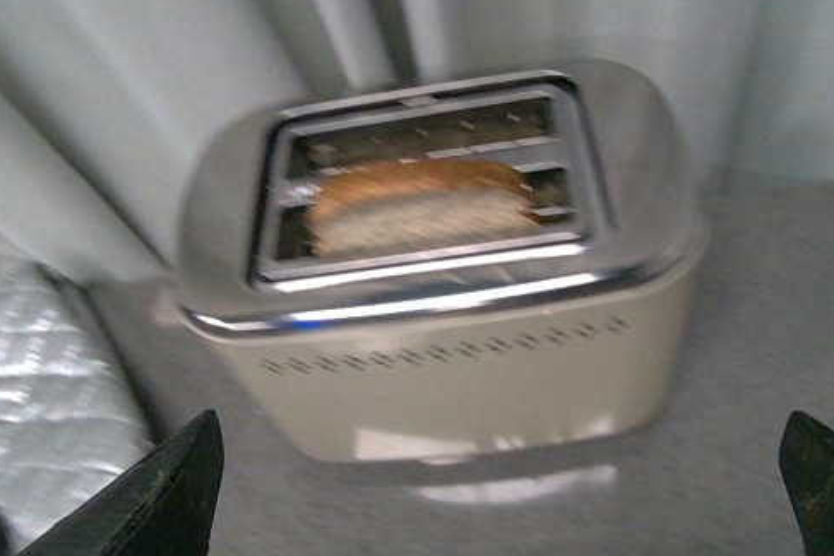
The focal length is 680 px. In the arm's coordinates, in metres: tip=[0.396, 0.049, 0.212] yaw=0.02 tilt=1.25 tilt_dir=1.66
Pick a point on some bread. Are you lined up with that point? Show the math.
Bread: pixel (374, 209)
Where the gripper would land if lowered straight down: below the picture
Error right in the picture ≈ -0.053 m
Error up in the picture ≈ 0.156 m
Picture right, in the arm's axes = (cos(yaw), sin(yaw)) = (cos(0.02), sin(0.02)) = (1.000, 0.020)
Picture up, in the arm's axes = (-sin(yaw), cos(yaw)) = (-0.020, 1.000)
Move = error right × picture right + error up × picture up = -0.053 × (1.000, 0.020) + 0.156 × (-0.020, 1.000) = (-0.056, 0.155) m
Target = tip + move = (0.396, 0.049) + (-0.056, 0.155) = (0.340, 0.204) m
Length of the move = √((-0.056)² + 0.155²) = 0.165 m
Lined up (within 0.02 m)? 0.165 ≥ 0.02, so no
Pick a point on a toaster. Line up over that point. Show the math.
Toaster: pixel (454, 353)
Where the gripper would land if lowered straight down: below the picture
Error right in the picture ≈ -0.033 m
Error up in the picture ≈ 0.129 m
Picture right, in the arm's axes = (cos(yaw), sin(yaw)) = (cos(0.02), sin(0.02)) = (1.000, 0.020)
Picture up, in the arm's axes = (-sin(yaw), cos(yaw)) = (-0.020, 1.000)
Move = error right × picture right + error up × picture up = -0.033 × (1.000, 0.020) + 0.129 × (-0.020, 1.000) = (-0.036, 0.128) m
Target = tip + move = (0.396, 0.049) + (-0.036, 0.128) = (0.360, 0.177) m
Length of the move = √((-0.036)² + 0.128²) = 0.133 m
Lined up to begin with (within 0.02 m)? 0.133 ≥ 0.02, so no
